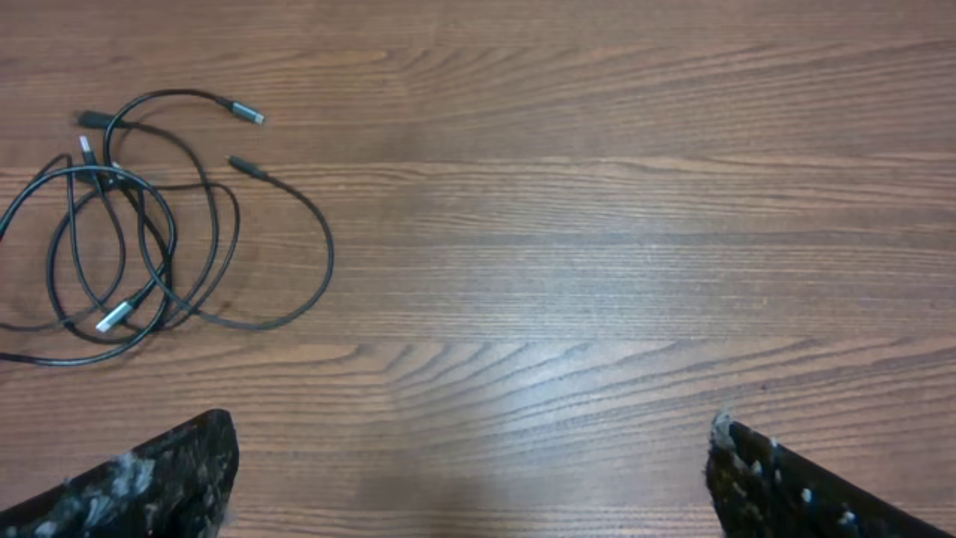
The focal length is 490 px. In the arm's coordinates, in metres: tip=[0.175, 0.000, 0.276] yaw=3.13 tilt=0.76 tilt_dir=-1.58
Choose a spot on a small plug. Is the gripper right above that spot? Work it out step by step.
Small plug: pixel (124, 308)
Spot straight below the gripper: (479, 425)
Offset right in the picture ≈ -0.286 m
Offset up in the picture ≈ 0.087 m
Picture right, in the arm's axes = (cos(yaw), sin(yaw)) = (cos(3.13), sin(3.13)) = (-1.000, 0.012)
Picture up, in the arm's axes = (-sin(yaw), cos(yaw)) = (-0.012, -1.000)
Move = offset right * picture right + offset up * picture up = -0.286 * (-1.000, 0.012) + 0.087 * (-0.012, -1.000) = (0.285, -0.090) m
Goal = tip + move = (0.175, 0.000) + (0.285, -0.090) = (0.460, -0.090) m
Length of the move = sqrt(0.285^2 + (-0.090)^2) = 0.299 m
Lined up (within 0.02 m)? 0.299 >= 0.02, so no
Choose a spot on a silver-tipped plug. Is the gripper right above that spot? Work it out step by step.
Silver-tipped plug: pixel (247, 112)
Spot straight below the gripper: (479, 425)
Offset right in the picture ≈ -0.212 m
Offset up in the picture ≈ 0.269 m
Picture right, in the arm's axes = (cos(yaw), sin(yaw)) = (cos(3.13), sin(3.13)) = (-1.000, 0.012)
Picture up, in the arm's axes = (-sin(yaw), cos(yaw)) = (-0.012, -1.000)
Move = offset right * picture right + offset up * picture up = -0.212 * (-1.000, 0.012) + 0.269 * (-0.012, -1.000) = (0.209, -0.272) m
Goal = tip + move = (0.175, 0.000) + (0.209, -0.272) = (0.384, -0.272) m
Length of the move = sqrt(0.209^2 + (-0.272)^2) = 0.343 m
Lined up (within 0.02 m)? 0.343 >= 0.02, so no
